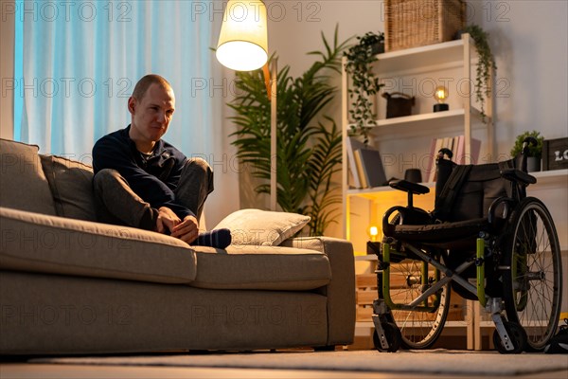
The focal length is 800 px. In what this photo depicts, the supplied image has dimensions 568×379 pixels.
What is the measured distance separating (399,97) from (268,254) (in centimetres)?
198

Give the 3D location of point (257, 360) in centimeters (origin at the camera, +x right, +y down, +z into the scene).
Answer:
(-6, 39, 184)

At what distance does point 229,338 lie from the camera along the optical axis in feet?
8.67

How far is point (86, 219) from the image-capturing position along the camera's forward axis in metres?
2.86

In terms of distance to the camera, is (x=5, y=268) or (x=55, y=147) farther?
(x=55, y=147)

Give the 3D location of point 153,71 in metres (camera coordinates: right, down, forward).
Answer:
(-0.71, -0.65, 4.39)

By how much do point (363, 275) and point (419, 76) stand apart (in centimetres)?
123

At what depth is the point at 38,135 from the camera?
369cm

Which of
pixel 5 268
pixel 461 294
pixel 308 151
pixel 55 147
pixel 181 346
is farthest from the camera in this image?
pixel 308 151

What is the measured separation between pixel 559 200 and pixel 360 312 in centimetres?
116

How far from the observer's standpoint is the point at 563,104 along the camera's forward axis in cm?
414

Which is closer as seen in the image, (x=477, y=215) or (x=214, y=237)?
(x=214, y=237)

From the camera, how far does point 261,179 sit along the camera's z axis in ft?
16.6

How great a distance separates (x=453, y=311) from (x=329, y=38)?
75.0 inches

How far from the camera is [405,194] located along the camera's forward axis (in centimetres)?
442

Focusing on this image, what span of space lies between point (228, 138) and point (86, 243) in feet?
8.73

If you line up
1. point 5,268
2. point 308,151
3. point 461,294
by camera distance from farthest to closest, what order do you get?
point 308,151 → point 461,294 → point 5,268

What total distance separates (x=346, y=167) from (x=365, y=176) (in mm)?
156

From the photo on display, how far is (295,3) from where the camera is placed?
5.14 m

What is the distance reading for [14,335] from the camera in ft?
6.72

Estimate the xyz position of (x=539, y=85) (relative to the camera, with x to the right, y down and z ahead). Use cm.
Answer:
(135, -55, 423)

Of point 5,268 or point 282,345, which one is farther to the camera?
point 282,345

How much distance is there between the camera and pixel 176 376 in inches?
54.9
